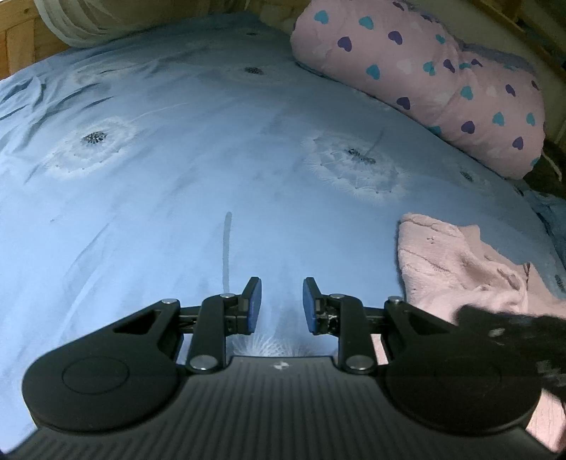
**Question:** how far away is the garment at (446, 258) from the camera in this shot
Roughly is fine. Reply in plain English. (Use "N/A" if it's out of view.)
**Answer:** Measured from the camera, the garment at (446, 258) is 0.23 m away.

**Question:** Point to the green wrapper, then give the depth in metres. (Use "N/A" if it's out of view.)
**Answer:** N/A

